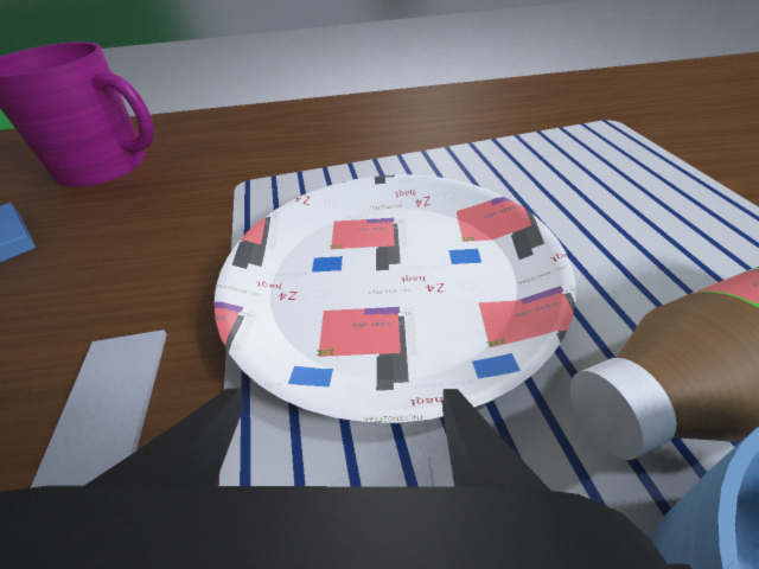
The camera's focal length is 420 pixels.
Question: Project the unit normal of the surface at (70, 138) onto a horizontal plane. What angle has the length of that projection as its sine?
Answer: about 87 degrees

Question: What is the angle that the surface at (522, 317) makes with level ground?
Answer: about 25 degrees

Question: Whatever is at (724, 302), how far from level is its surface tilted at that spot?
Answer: about 20 degrees

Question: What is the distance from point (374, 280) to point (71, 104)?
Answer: about 26 centimetres

